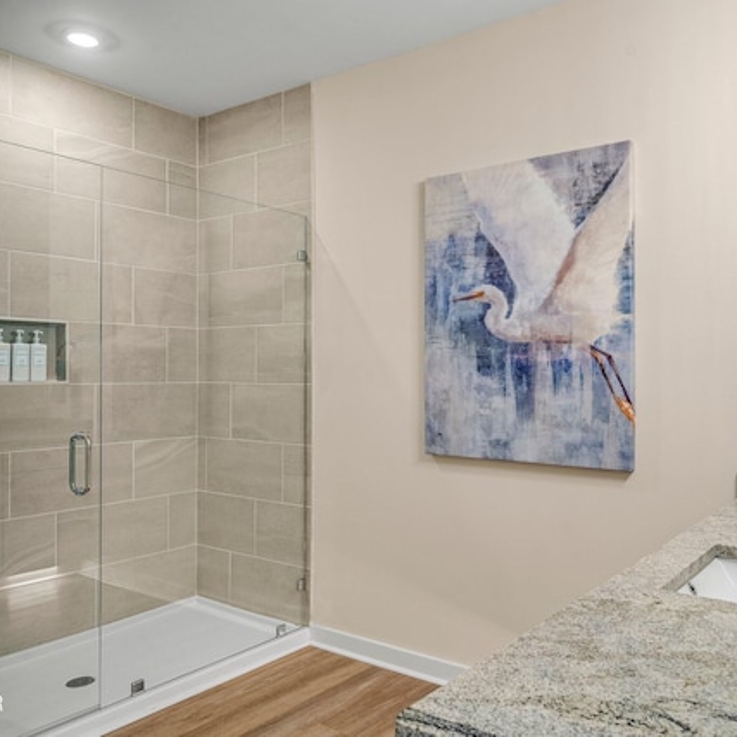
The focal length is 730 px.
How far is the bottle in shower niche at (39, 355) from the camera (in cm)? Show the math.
Endpoints: (38, 329), (38, 381)
Actual size: about 18.2 cm
Size in the image = 381 - 329 = 52 px
Distance from the camera = focal length * actual size / size in the image = 730 * 18.2 / 52 = 255.5 cm
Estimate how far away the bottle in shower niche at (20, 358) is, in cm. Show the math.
Endpoints: (20, 328), (20, 382)
Actual size: about 18.1 cm
Size in the image = 382 - 328 = 54 px
Distance from the camera = focal length * actual size / size in the image = 730 * 18.1 / 54 = 244.7 cm
